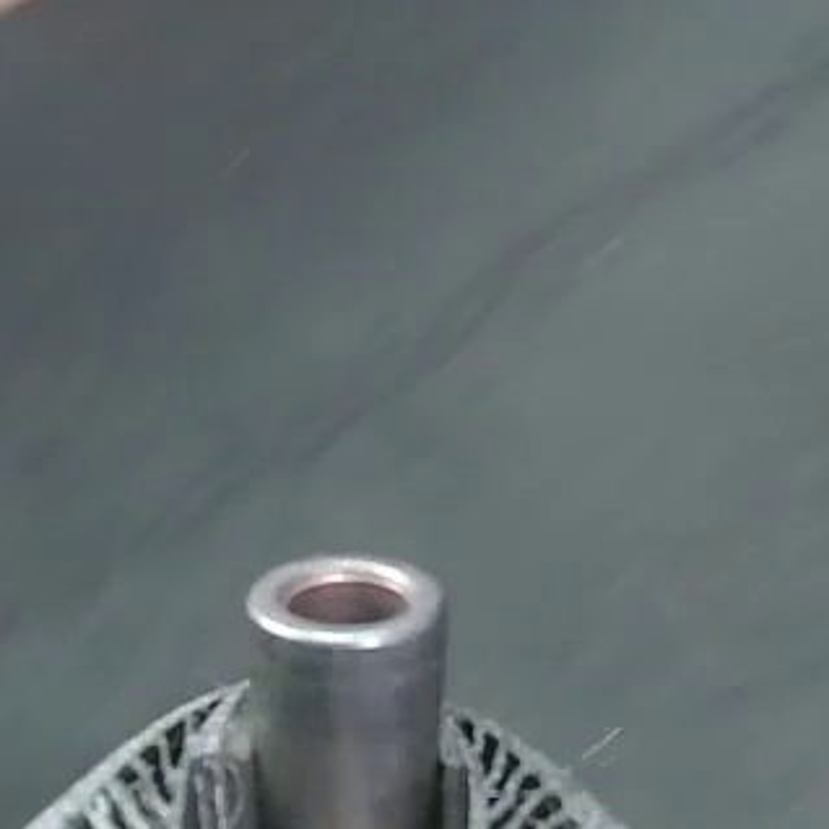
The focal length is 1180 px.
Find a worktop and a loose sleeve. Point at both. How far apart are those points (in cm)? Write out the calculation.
Worktop: at (791, 328), depth ≈ 28.8 cm
Loose sleeve: at (344, 770), depth ≈ 11.7 cm
Difference in the image plane ≈ 13.0 cm
Depth difference = 28.8 − 11.7 = 17.1 cm
Distance = √(difference in the image plane² + depth difference²) = √(13.0² + 17.1²) = 21.5 cm
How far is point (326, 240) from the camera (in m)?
0.343
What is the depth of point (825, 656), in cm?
25.3
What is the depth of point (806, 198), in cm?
30.2
